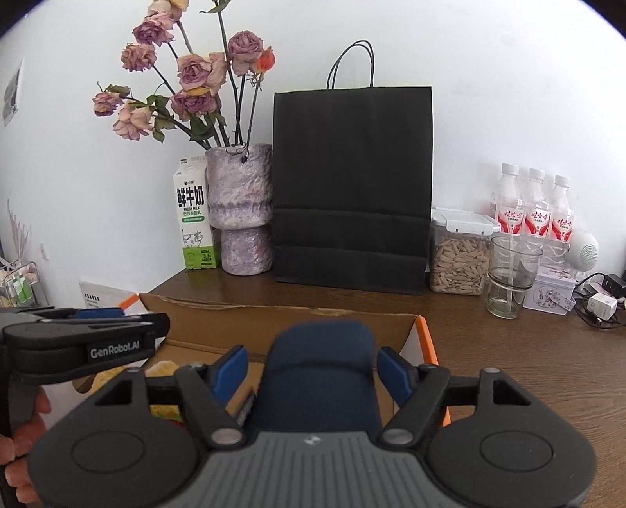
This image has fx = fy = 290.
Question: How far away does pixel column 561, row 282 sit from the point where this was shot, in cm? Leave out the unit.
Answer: 34.4

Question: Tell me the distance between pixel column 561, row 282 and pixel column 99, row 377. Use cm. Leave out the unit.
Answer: 61.3

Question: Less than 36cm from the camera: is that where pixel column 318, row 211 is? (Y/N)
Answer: N

